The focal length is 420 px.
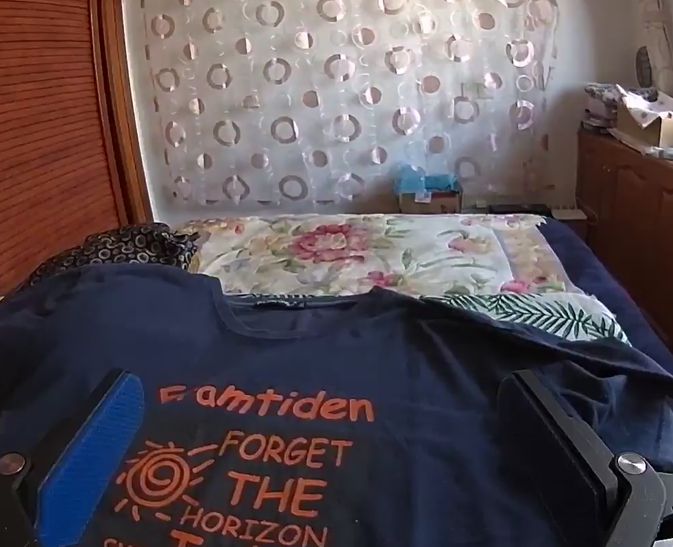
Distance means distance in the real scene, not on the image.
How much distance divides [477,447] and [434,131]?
6.476 ft

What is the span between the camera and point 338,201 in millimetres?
2193

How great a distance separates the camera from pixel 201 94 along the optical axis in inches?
79.16

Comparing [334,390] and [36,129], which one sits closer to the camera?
[334,390]

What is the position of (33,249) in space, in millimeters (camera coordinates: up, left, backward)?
(55, 812, -922)

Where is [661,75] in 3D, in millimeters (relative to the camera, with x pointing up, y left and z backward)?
(906, -1562, -1391)

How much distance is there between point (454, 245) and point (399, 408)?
40.34 inches

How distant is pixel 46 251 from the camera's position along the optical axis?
0.97 metres

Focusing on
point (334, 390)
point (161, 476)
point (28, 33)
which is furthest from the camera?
point (28, 33)

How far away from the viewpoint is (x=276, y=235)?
4.674ft

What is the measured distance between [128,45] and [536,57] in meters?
2.20

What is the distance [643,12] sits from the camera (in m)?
1.39

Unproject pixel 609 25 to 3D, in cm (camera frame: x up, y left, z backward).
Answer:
(129.0, -148.1, -160.9)

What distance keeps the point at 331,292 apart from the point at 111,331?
28.17 inches

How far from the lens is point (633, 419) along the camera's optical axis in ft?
0.79

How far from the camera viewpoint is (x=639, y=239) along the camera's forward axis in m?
1.42

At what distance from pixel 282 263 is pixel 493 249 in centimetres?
63.0

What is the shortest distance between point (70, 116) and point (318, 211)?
4.585 feet

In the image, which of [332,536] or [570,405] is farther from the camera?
[570,405]

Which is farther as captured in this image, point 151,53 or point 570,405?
point 151,53

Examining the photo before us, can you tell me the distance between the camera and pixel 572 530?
0.06 meters

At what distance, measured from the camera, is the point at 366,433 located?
287 mm

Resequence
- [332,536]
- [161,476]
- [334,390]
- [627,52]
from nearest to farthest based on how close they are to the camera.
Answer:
[332,536], [161,476], [334,390], [627,52]
